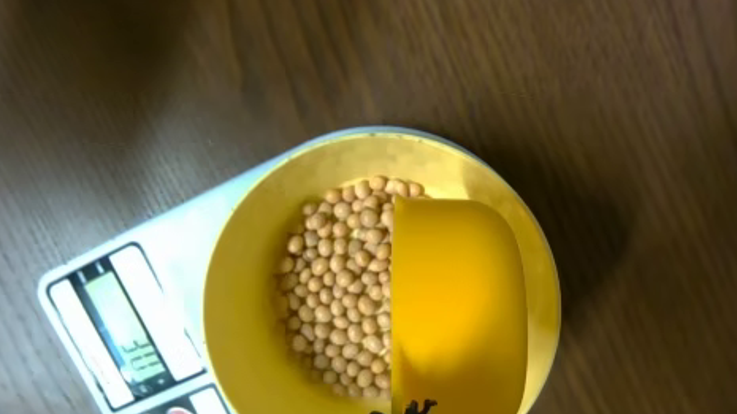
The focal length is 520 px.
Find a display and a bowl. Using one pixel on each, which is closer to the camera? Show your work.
Display: at (138, 360), depth ≈ 24.0 cm
Bowl: at (289, 410), depth ≈ 19.2 cm
Depths: 19.2 < 24.0
Closer to the camera: bowl
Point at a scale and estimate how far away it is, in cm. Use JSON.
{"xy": [121, 297], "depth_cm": 23.4}
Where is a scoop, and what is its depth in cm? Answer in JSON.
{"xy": [458, 299], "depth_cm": 11.4}
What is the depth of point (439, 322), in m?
0.112
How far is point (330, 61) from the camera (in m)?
0.237
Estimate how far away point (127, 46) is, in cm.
23.6
